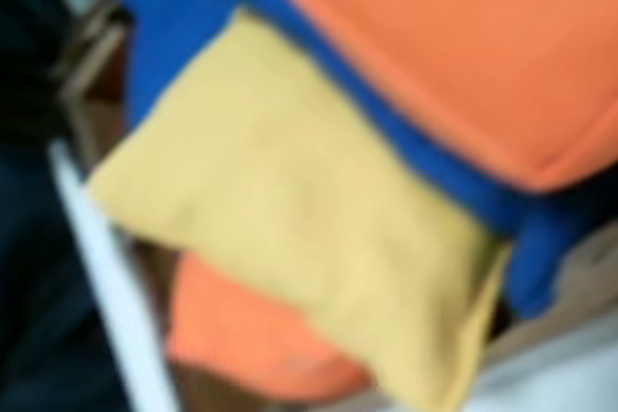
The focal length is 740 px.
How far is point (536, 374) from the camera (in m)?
0.217
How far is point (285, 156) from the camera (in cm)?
14.0
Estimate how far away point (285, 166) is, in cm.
14.0
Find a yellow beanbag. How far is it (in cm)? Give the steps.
Location: (255, 173)
Edge pixels: (160, 102), (491, 322)
Span in pixels = √((491 - 160)² + (322 - 102)²) = 397 px
Real span ≈ 7.9 cm
Distance = focal length × real span / span in pixels = 740 × 7.9 / 397 = 14.7 cm
